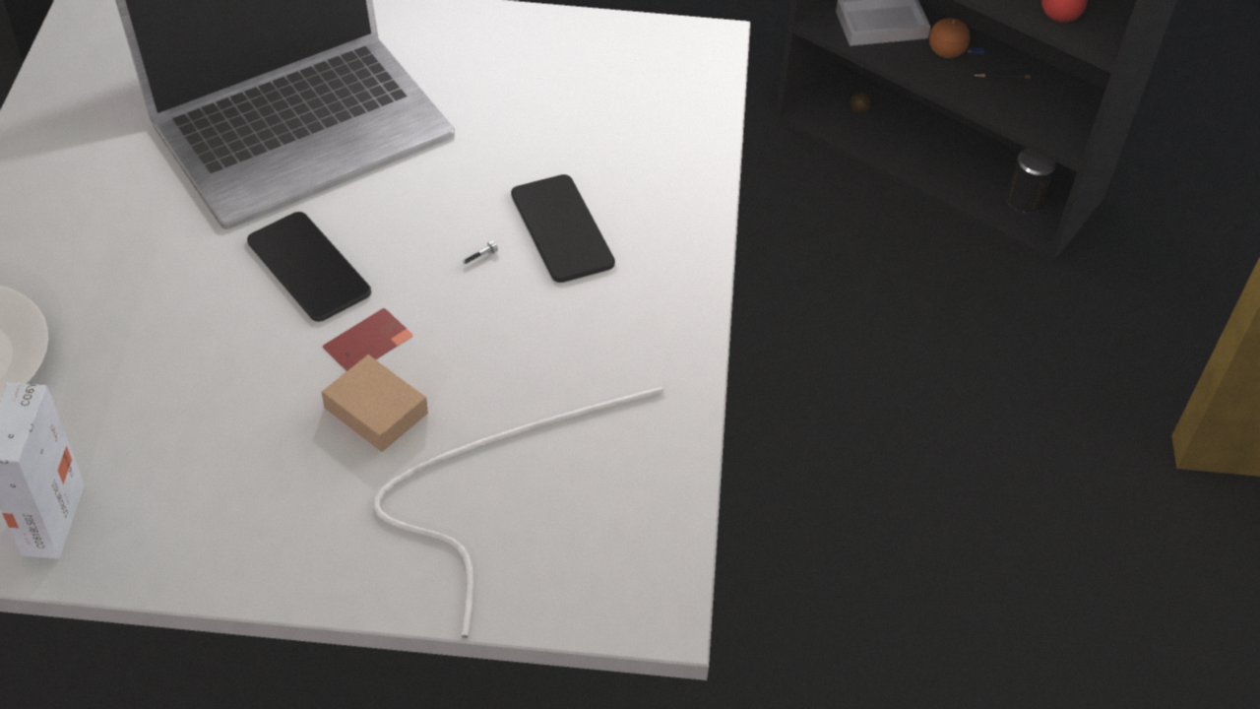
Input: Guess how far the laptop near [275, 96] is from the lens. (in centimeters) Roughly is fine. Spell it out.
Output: Two hundred four centimetres
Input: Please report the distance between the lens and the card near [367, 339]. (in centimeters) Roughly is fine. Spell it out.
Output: One hundred eighty-two centimetres
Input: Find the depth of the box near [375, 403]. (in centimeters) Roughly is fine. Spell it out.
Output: One hundred seventy-two centimetres
